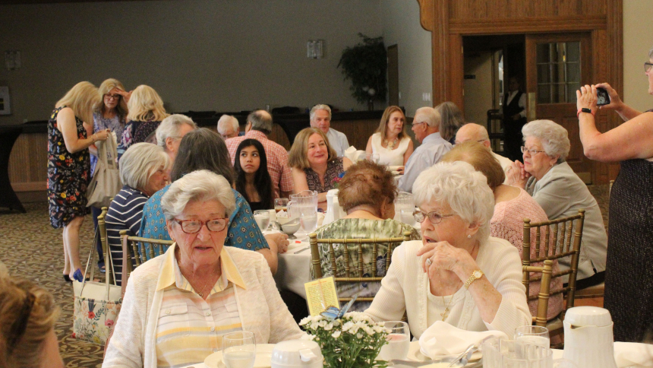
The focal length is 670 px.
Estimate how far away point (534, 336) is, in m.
1.542
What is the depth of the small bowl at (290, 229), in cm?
369.9
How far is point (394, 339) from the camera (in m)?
1.679
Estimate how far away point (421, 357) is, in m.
1.753
